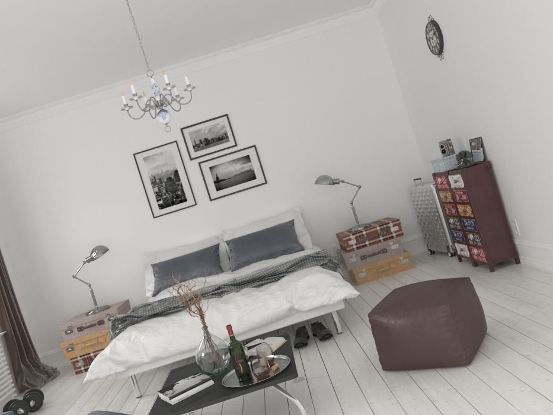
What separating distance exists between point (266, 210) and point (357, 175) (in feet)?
3.87

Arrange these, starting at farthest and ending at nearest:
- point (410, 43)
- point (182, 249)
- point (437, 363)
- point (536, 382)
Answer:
point (182, 249), point (410, 43), point (437, 363), point (536, 382)

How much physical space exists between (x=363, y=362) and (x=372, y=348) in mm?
235

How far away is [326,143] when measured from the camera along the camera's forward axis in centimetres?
636

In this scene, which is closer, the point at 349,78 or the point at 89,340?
the point at 89,340

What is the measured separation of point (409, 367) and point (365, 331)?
1.02 m

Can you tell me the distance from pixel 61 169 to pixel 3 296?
1582 millimetres

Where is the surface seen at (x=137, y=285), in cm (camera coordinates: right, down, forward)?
(-168, 94, 632)

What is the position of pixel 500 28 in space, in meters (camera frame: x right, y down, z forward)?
(1.61, -1.28, 3.80)

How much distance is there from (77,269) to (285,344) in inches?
154

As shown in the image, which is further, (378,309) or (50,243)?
(50,243)

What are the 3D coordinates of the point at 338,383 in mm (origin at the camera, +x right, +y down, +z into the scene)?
(379, 1073, 3210)

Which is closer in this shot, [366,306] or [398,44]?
[366,306]

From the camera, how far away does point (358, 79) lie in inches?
250

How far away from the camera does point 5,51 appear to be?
435 cm

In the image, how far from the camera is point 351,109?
6359 mm

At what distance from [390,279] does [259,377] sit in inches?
119

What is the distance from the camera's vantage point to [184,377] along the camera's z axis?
126 inches

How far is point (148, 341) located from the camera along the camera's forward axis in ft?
13.2

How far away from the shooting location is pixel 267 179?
20.8 ft

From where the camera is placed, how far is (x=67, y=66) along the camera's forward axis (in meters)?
5.14

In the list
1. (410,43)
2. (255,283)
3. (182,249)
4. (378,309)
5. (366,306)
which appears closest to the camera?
(378,309)

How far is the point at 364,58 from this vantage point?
6.35 meters
